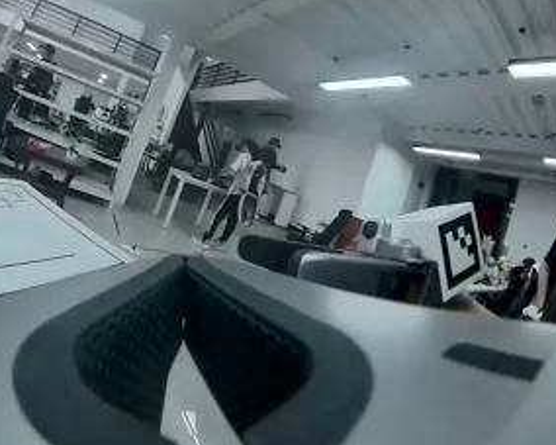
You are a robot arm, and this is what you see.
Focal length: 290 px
Compute the depth of the spot at pixel (449, 136) in camera coordinates. Give it in metres. 5.21 m
Need to know the nearer one: the spot at pixel (40, 171) or the spot at pixel (63, 124). the spot at pixel (40, 171)
how far away is the spot at pixel (155, 4) from the camera in this shot
Give it in metres. 2.81 m
Give me the range from the camera to the spot at pixel (322, 214). Give it in metres. 5.55 m
Find the real distance, not the image one, between the spot at pixel (40, 171) and the spot at pixel (63, 124). Give it in metres. 1.28 m
Distance of the spot at pixel (369, 53) from the lens in metres? 3.18 m
What's the camera depth reading for the spot at pixel (382, 191) in metres? 5.62 m
I want to know how far the spot at pixel (449, 136) is from the spot at pixel (155, 4). Give it in metres. 5.34 m
